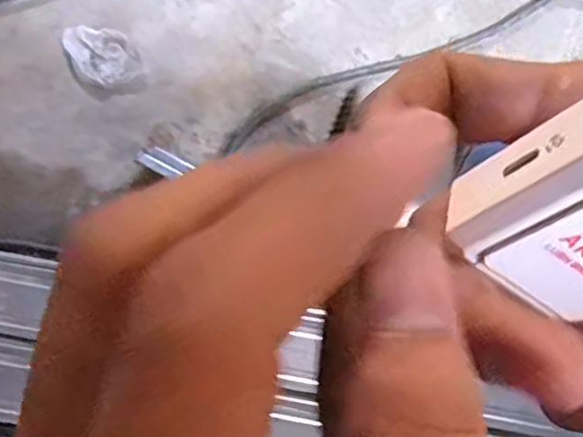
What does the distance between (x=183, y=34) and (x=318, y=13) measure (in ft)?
0.832

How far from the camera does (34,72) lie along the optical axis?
1159mm

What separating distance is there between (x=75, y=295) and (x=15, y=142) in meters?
1.133

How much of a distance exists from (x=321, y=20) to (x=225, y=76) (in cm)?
21.1

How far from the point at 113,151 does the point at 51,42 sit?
0.266m

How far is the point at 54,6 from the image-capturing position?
46.73 inches

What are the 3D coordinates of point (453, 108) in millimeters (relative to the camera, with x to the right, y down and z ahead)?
(39, -27, 153)

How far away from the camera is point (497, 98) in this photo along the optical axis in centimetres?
14.9

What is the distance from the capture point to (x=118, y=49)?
114.2 cm

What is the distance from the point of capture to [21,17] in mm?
1184

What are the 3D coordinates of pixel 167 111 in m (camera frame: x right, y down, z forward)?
(-0.221, -0.190, 1.121)

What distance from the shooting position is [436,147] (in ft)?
0.314

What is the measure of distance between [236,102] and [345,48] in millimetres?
228

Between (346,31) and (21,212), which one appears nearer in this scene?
(21,212)

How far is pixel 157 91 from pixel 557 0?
2.504 feet

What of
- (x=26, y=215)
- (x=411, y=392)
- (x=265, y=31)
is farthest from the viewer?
(x=265, y=31)

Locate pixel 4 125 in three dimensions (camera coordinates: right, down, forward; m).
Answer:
(-0.515, -0.166, 1.128)

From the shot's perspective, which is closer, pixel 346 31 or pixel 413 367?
pixel 413 367

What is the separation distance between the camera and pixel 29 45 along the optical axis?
46.32 inches

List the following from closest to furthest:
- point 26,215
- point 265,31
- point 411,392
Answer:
point 411,392 → point 26,215 → point 265,31

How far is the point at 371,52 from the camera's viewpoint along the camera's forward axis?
1174mm

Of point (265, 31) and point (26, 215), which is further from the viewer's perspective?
point (265, 31)

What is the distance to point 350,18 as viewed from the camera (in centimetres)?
118.0
